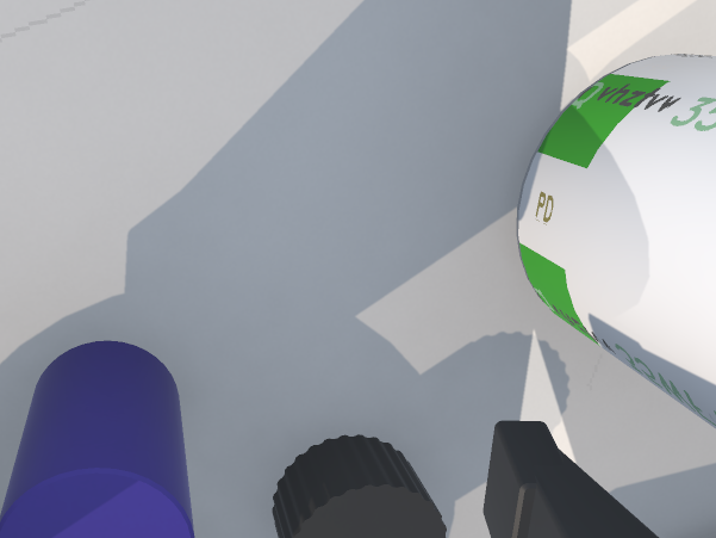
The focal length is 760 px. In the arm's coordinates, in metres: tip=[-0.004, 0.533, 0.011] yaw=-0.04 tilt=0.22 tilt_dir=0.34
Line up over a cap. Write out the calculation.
Cap: at (356, 511)
Spot straight below the gripper: (215, 384)
Gap right in the image ~ 0.023 m
Gap up in the image ~ -0.019 m
Image right, in the arm's axes = (cos(yaw), sin(yaw)) = (cos(-0.04), sin(-0.04)) = (0.999, -0.040)
Image up, in the arm's axes = (-sin(yaw), cos(yaw)) = (0.040, 0.999)
Move = gap right * image right + gap up * image up = 0.023 * (0.999, -0.040) + (-0.019) * (0.040, 0.999) = (0.022, -0.020) m
Goal = tip + move = (-0.004, 0.533) + (0.022, -0.020) = (0.018, 0.513) m
Length of the move = sqrt(0.022**2 + (-0.020)**2) = 0.030 m
Lined up to begin with (within 0.02 m)? 0.030 >= 0.02, so no
